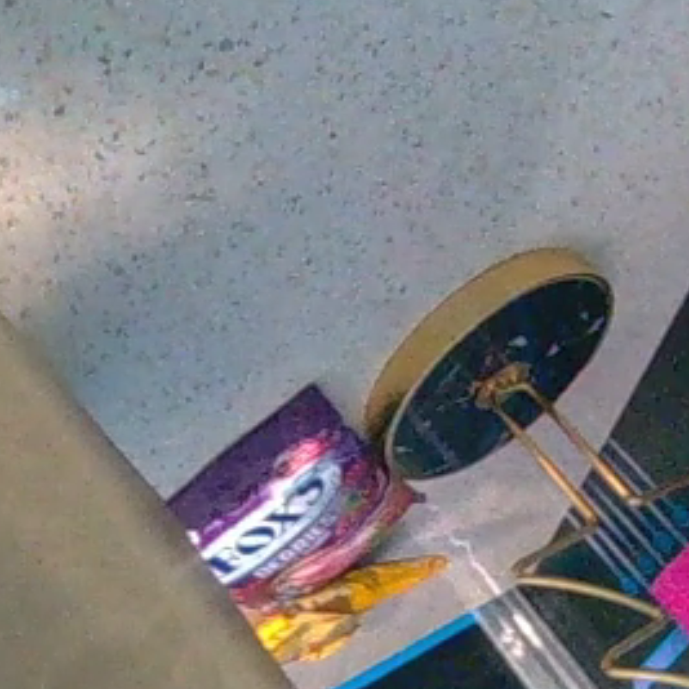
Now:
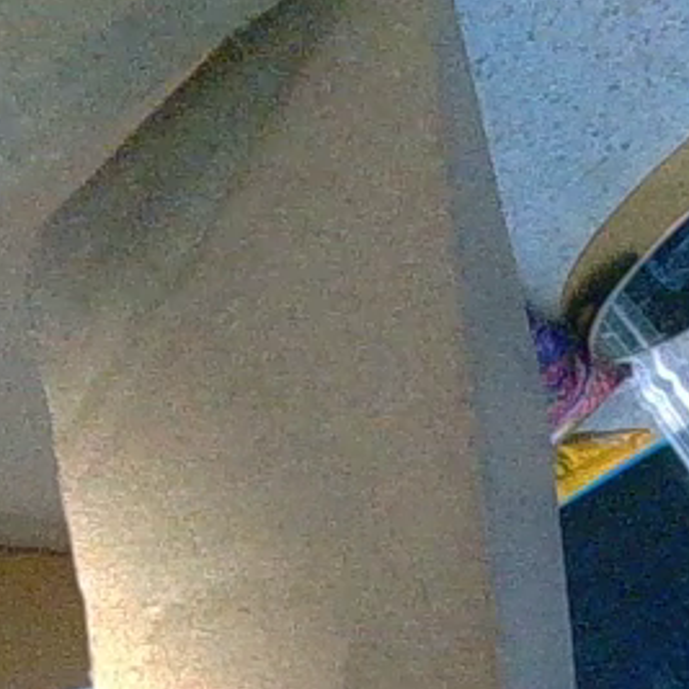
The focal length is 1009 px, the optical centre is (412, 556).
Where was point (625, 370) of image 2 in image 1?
[420, 496]
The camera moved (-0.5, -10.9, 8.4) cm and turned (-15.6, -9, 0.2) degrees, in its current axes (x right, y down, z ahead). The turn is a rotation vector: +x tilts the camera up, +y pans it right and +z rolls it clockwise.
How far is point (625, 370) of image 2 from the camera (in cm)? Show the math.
Same point in image 1: (420, 496)
Lens distortion: small
With the camera's turn undone = (420, 496) rotated by (15.6, 9, -0.2) degrees = (585, 205)
Disparity in y = 205 - 370 = -165 px
Pixels from centre = 205 - 556 = -351 px
Depth = (focal length * move down - pixels from centre * move ahead) / disparity = (1009 * (-10.9) - (-351) * 8.4) / (-165) = (-10998.1 - (-2948.4)) / (-165) = -8049.7 / (-165) = 48.8 cm
